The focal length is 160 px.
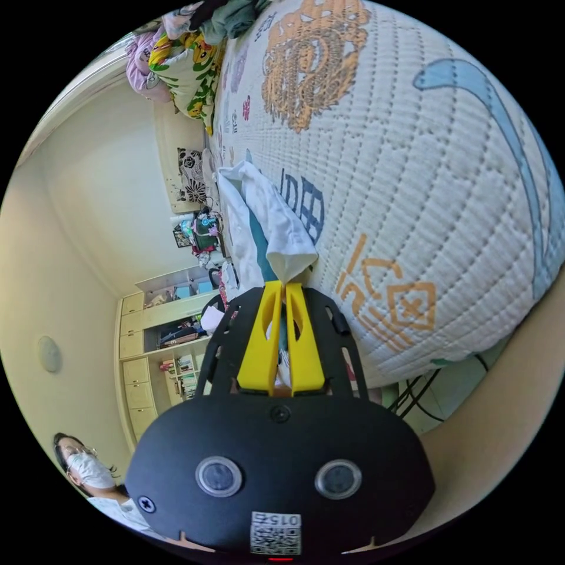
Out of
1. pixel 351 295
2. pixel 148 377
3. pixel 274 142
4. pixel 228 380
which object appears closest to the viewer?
pixel 228 380

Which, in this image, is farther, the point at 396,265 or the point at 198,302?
the point at 198,302

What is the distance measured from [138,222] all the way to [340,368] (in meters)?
3.14

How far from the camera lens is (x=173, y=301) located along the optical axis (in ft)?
9.96

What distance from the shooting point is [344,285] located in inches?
4.54

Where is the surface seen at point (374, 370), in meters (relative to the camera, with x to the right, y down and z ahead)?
(0.084, 0.073, 0.123)

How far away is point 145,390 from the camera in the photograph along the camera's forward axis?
1878mm

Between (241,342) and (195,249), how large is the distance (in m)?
2.69

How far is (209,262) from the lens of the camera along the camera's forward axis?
7.963ft

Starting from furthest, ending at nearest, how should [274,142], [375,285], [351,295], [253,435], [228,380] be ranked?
1. [274,142]
2. [351,295]
3. [375,285]
4. [228,380]
5. [253,435]

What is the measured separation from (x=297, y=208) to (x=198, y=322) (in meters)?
3.12

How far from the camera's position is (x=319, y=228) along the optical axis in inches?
4.89

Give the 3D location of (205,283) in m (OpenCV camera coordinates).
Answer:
(-1.565, -0.078, 3.306)

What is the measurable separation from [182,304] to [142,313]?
3.123 feet

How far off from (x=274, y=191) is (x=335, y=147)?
9.7cm

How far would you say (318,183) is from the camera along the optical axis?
0.11 metres

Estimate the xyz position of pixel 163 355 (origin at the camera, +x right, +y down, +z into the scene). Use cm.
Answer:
(-207.1, 120.3, 239.6)

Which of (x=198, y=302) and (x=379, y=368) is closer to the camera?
(x=379, y=368)

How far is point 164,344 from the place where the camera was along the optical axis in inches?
97.55

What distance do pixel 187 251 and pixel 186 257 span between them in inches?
5.73

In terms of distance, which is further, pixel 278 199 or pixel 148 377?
pixel 148 377

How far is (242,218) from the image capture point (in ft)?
0.91

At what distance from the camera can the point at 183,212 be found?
196.8 centimetres
